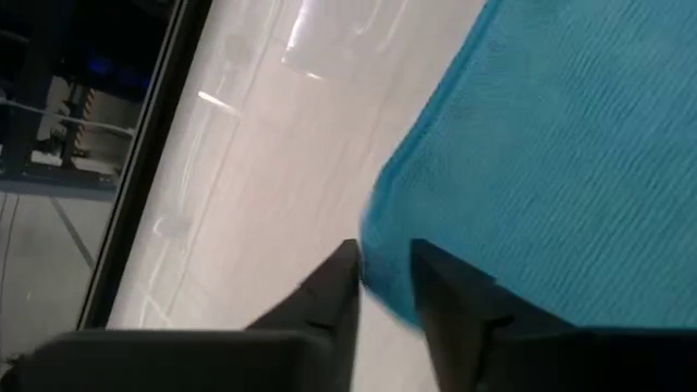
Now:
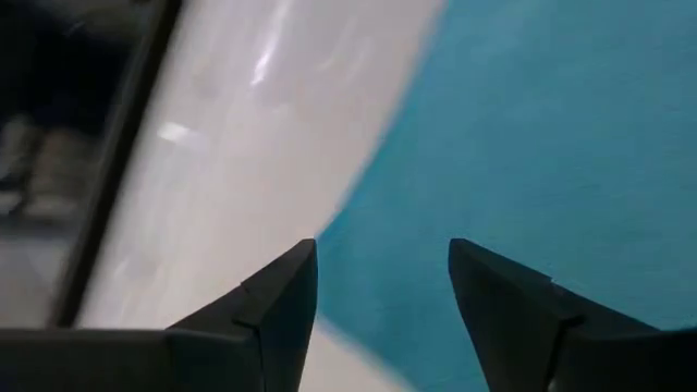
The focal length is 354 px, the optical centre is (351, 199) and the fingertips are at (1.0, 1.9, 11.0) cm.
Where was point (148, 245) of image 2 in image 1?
[182, 205]
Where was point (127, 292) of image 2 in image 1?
[161, 250]
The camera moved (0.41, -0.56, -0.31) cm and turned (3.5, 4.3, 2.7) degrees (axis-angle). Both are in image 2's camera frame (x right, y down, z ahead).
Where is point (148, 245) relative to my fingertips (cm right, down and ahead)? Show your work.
In image 1: (182, 205)
Lens distortion: small
Without the rotation = (182, 205) rotated by (-3.5, -4.3, -2.7) degrees = (148, 236)
Disparity in y = 236 - 245 = -9 px, too small to triangulate
Estimated depth ≈ 27.5 cm
Right of the camera = (x - centre x) × depth / focal length = (148 - 351) × 27.5 / 354 = -15.8 cm
Down from the camera = (y - centre y) × depth / focal length = (245 - 199) × 27.5 / 354 = 3.6 cm
Offset = (right, down, depth) - fingertips = (-15.8, 3.6, 27.5) - (1.0, 1.9, 11.0) = (-16.8, 1.7, 16.5) cm
Between the fingers? no
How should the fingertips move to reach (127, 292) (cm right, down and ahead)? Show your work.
In image 1: (161, 250)
Lens distortion: small
Without the rotation = (161, 250) rotated by (-3.5, -4.3, -2.7) degrees = (126, 285)
Disparity in y = 285 - 292 = -7 px, too small to triangulate
Estimated depth ≈ 28.0 cm
Right of the camera ≈ -17.9 cm
Down from the camera ≈ 7.5 cm
Offset = (right, down, depth) - fingertips = (-17.9, 7.5, 28.0) - (1.0, 1.9, 11.0) = (-18.9, 5.6, 17.0) cm
Between the fingers? no
